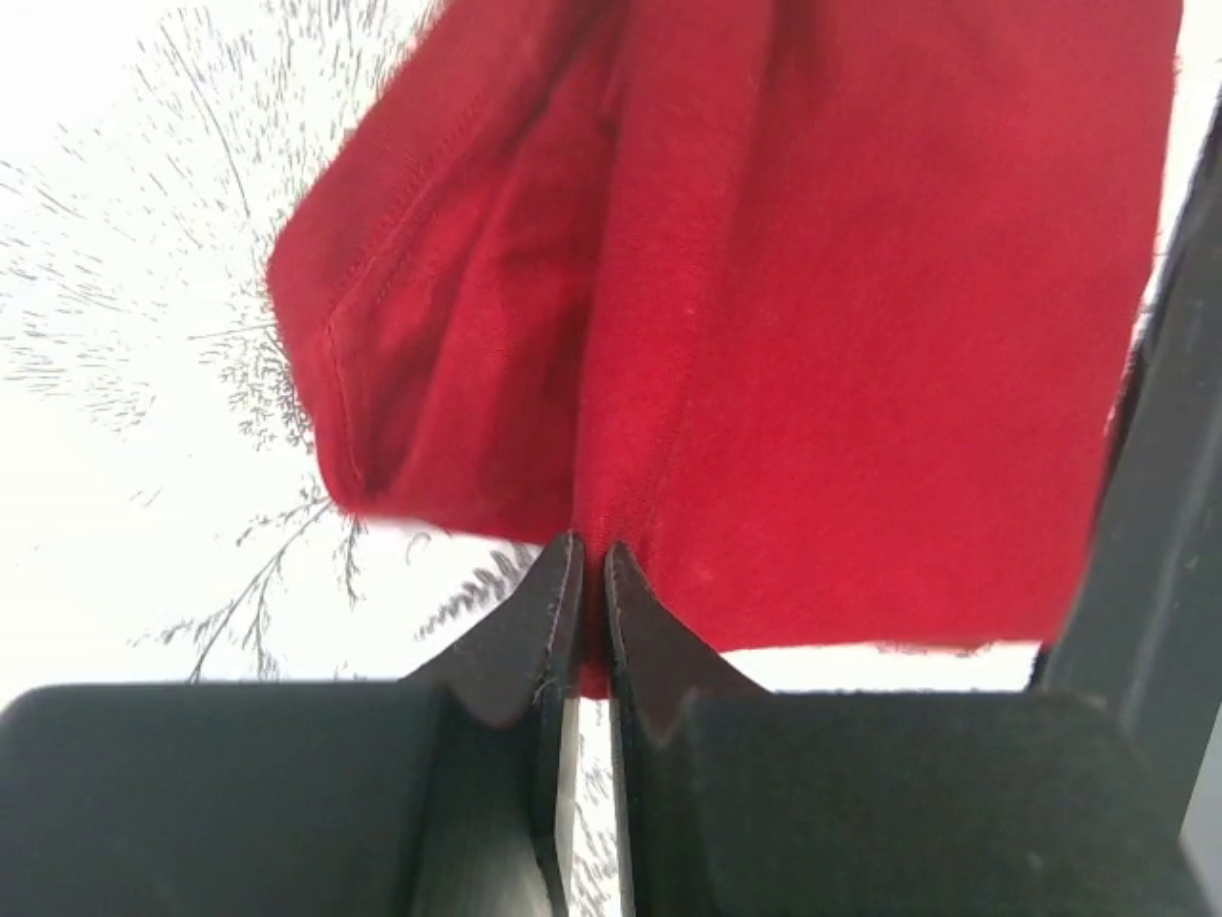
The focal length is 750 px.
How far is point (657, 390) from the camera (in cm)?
15.1
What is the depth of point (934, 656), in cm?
24.5
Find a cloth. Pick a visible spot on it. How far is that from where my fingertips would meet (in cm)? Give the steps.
Where the fingertips would meet: at (589, 556), depth ≈ 14.9 cm
Cloth: at (753, 295), depth ≈ 17.1 cm
Ahead = object depth − fingertip depth = 17.1 − 14.9 = 2.2 cm
Right of the fingertips ≈ 3.7 cm
Down from the fingertips ≈ -5.7 cm
Distance = √(ahead² + right² + down²) = √(2.2² + 3.7² + (-5.7)²) = 7.1 cm
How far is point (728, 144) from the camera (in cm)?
15.9
